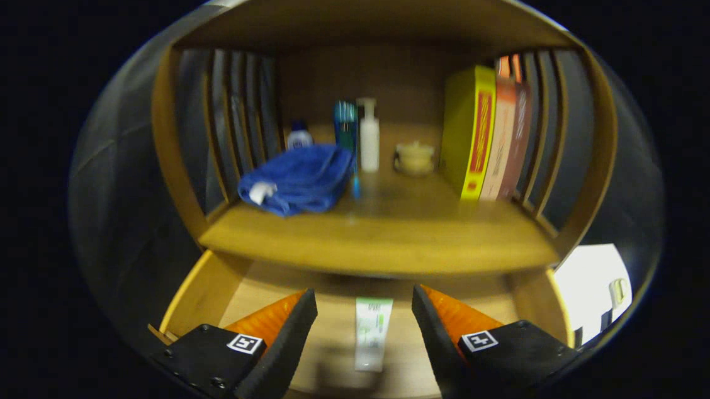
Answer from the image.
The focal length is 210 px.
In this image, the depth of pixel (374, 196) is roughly 37.0 centimeters.
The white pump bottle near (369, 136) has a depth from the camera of 44.9 centimeters.
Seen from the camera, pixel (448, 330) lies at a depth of 7.5 centimeters.
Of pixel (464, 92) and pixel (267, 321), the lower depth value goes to pixel (267, 321).
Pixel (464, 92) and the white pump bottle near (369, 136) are 23.7 centimeters apart.
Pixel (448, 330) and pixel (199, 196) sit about 41.1 centimeters from each other.
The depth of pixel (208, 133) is 26.7 centimeters.
